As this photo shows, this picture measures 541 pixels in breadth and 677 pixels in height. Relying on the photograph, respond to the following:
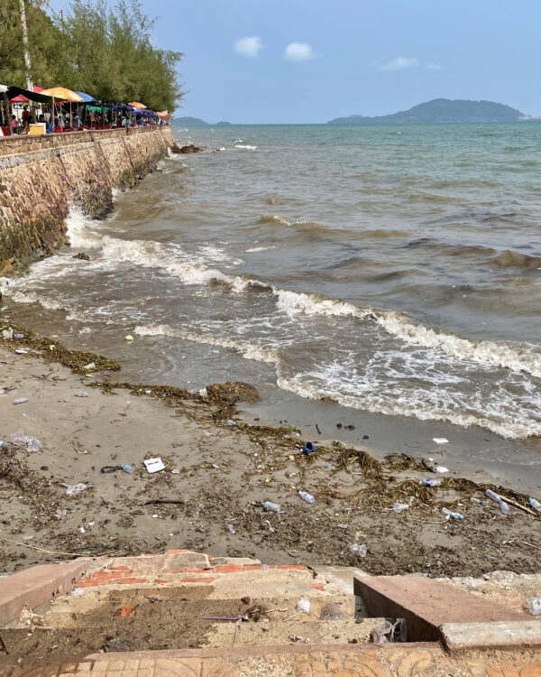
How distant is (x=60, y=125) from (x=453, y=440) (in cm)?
2982

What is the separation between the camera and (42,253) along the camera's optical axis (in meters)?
15.6

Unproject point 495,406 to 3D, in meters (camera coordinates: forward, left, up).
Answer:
(7.28, -2.91, -0.88)

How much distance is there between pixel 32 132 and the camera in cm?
2108

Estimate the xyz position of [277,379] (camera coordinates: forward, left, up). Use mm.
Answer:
(8203, -98, -597)

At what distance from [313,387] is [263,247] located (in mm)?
10605

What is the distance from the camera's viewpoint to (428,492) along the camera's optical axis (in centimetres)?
559

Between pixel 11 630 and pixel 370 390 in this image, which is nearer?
pixel 11 630

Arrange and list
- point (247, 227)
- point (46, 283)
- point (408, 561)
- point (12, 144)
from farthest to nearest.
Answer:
point (247, 227) > point (12, 144) > point (46, 283) > point (408, 561)

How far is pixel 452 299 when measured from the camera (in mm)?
12234

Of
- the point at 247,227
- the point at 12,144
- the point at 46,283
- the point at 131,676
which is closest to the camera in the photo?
the point at 131,676

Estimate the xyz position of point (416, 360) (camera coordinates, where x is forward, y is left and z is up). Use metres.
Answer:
(8.84, -2.28, -0.35)

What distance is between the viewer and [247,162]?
175 feet

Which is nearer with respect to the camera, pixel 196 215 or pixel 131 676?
pixel 131 676

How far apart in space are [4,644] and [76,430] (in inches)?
158

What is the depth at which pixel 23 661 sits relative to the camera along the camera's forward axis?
2.49 meters

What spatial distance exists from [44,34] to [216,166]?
2085 centimetres

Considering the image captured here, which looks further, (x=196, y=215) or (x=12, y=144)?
(x=196, y=215)

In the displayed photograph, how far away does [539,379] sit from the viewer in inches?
317

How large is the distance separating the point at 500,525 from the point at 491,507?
0.89 ft

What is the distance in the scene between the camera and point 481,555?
464 cm

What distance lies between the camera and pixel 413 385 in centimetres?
791

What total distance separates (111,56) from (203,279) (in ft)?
133
